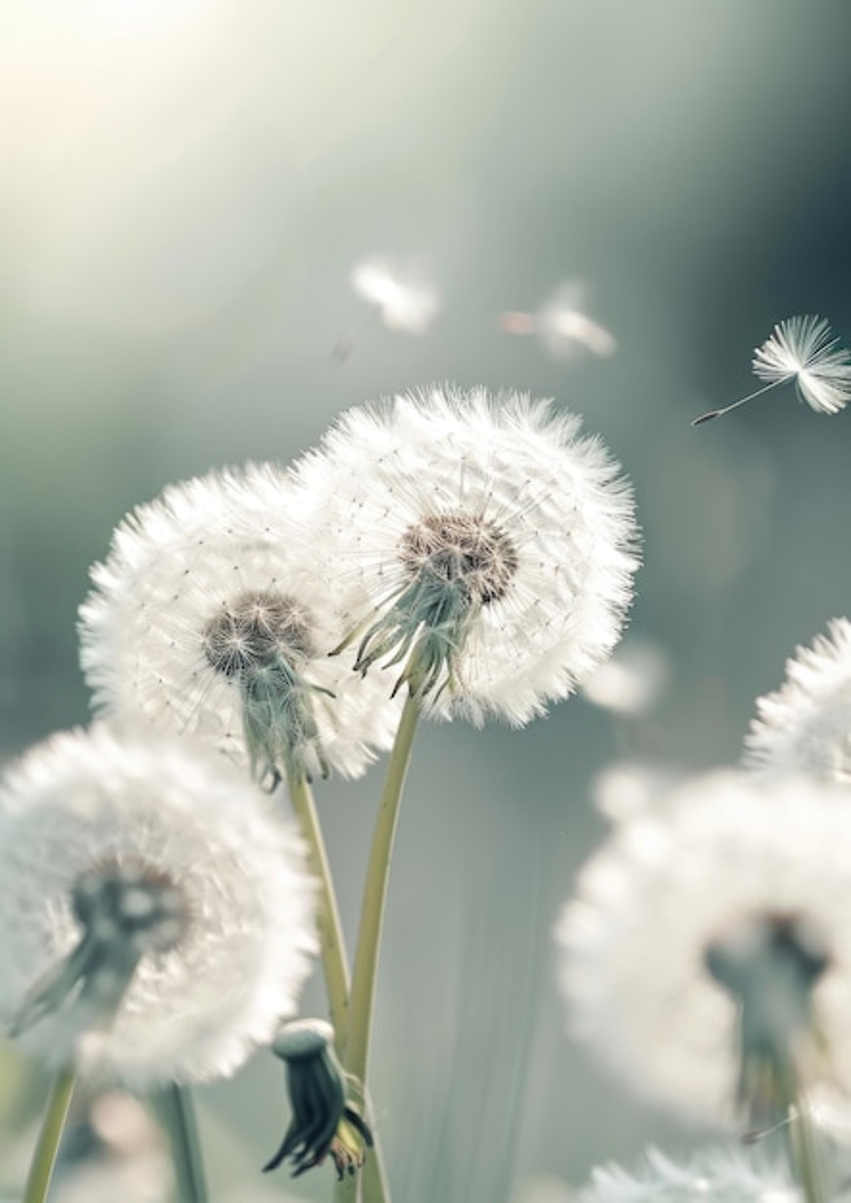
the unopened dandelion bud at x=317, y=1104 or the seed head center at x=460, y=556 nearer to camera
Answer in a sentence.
Out of the unopened dandelion bud at x=317, y=1104 and the seed head center at x=460, y=556, closest to the camera is the unopened dandelion bud.
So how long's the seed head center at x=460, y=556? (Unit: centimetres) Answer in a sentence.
Taking its longest dimension, the seed head center at x=460, y=556 measures about 1.7 centimeters.
